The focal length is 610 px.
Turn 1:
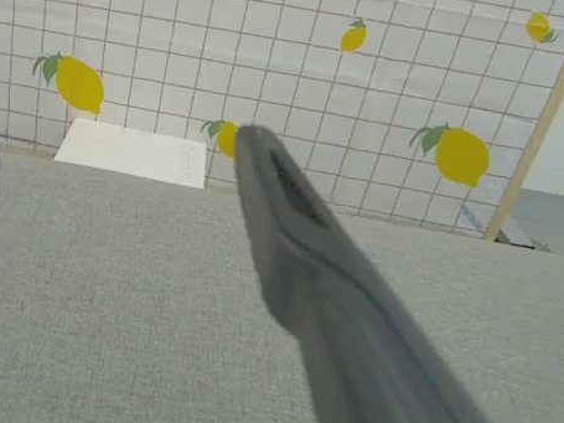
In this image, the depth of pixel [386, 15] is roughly 89.8 cm.
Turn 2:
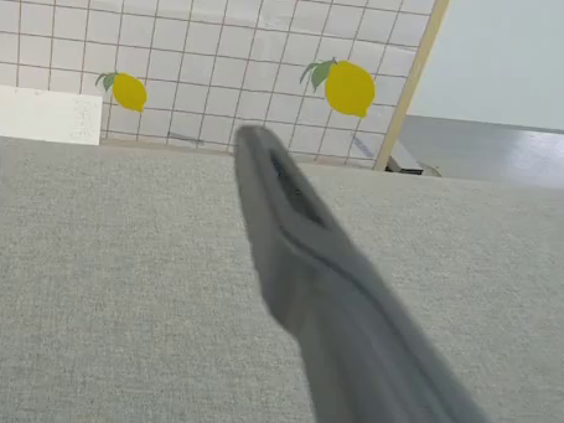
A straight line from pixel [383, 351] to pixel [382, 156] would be 102.2 cm long.
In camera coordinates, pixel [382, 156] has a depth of 108.3 cm.
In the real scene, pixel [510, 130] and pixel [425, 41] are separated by 45.0 cm, point to point.
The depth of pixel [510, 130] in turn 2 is 134.8 cm.
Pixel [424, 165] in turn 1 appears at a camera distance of 103.9 cm.
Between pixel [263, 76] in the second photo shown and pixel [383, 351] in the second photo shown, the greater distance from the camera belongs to pixel [263, 76] in the second photo shown.
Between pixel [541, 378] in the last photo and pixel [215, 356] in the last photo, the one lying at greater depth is pixel [541, 378] in the last photo.
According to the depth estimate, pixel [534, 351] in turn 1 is 40.6 cm from the camera.
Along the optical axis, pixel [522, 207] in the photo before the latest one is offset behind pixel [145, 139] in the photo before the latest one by 38.8 cm.
